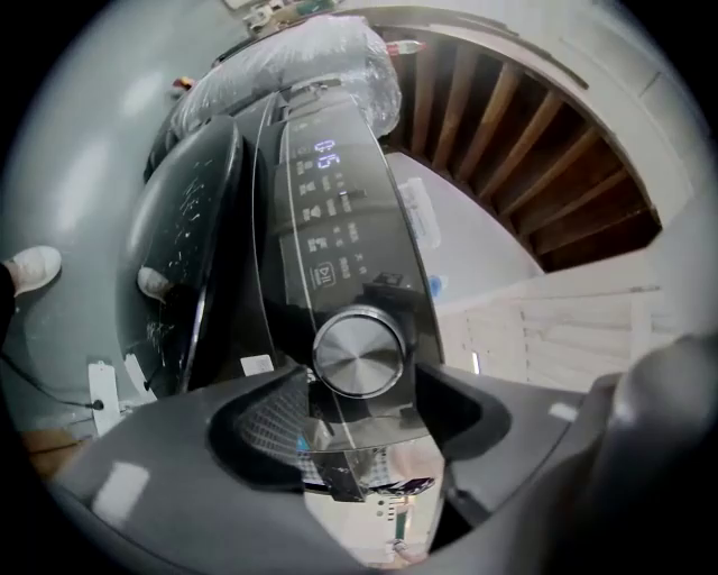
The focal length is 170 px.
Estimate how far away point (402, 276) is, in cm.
12.7
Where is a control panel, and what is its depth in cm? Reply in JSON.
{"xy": [338, 242], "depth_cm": 13.1}
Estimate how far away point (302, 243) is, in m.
0.132
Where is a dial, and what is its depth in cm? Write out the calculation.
Location: (359, 352)
Edges: (313, 352), (406, 352)
Apparent size = 406 - 313 = 93 px
Physical size: about 6.4 cm
Distance = focal length * physical size / apparent size = 170 * 6.4 / 93 = 11.7 cm
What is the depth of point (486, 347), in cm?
276.6
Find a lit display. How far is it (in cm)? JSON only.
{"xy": [325, 154], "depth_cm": 14.0}
